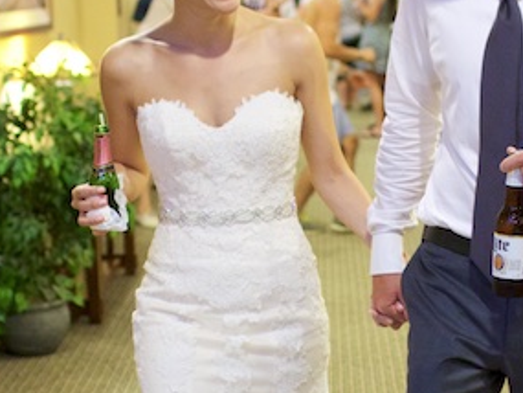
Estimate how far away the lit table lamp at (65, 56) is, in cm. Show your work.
Opposite edges: (29, 65), (93, 65)
Actual span ≈ 33.2 cm
Span in pixels = 93 − 29 = 64 px
Focal length ≈ 1430 px
Depth = focal length × actual span ÷ span in pixels = 1430 × 33.2 ÷ 64 = 741.8 cm
